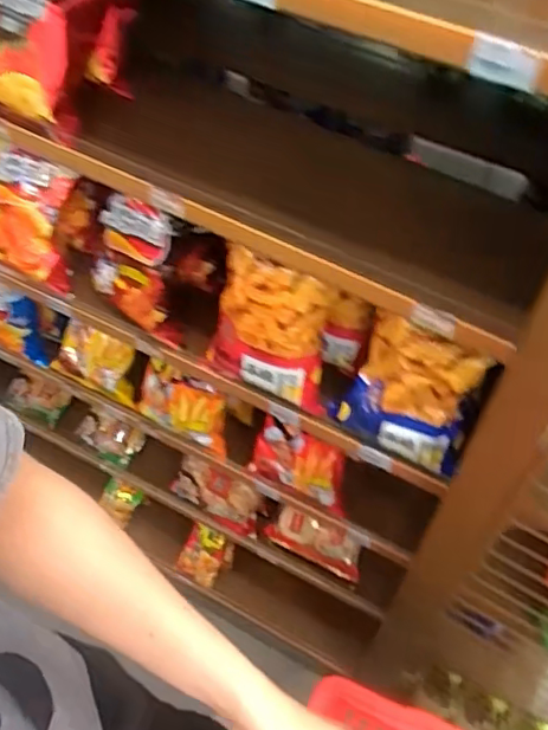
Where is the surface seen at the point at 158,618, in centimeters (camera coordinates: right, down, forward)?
(-8.2, 17.8, 46.8)

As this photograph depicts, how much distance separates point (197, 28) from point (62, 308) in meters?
0.40

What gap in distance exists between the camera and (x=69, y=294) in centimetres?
97.7

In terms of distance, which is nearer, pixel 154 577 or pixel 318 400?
pixel 154 577

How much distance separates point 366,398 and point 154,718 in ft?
1.97

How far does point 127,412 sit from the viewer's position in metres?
1.15

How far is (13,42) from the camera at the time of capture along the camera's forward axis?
792mm

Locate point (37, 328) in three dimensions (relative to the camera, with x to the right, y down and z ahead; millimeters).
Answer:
(-404, -59, 1197)

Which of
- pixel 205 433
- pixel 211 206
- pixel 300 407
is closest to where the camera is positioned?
pixel 211 206

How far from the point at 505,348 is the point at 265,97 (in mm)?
518

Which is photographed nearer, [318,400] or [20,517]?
[20,517]

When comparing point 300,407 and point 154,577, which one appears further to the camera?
point 300,407

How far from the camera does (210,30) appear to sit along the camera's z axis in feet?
2.97

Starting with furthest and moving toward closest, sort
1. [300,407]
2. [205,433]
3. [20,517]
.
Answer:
1. [205,433]
2. [300,407]
3. [20,517]

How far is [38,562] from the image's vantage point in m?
0.47

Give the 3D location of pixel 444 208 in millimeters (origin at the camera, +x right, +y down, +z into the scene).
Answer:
(204, -183, 859)

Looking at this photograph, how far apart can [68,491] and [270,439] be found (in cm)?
54.8

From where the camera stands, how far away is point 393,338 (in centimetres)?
75.3

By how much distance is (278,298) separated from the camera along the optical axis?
0.78 metres

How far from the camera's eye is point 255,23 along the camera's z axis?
0.87 meters

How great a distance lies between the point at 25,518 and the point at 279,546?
0.87m

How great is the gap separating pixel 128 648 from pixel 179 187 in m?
0.48

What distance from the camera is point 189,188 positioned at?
2.473 feet
